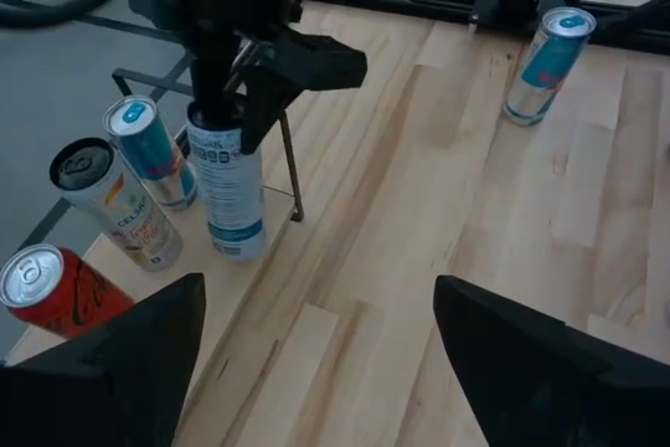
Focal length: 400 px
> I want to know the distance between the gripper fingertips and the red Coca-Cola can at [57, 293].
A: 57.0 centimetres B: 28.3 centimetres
B: 28.3 centimetres
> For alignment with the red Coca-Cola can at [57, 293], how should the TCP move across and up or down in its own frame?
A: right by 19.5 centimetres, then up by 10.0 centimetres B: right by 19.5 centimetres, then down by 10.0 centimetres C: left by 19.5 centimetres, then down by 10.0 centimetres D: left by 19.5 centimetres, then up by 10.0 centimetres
C: left by 19.5 centimetres, then down by 10.0 centimetres
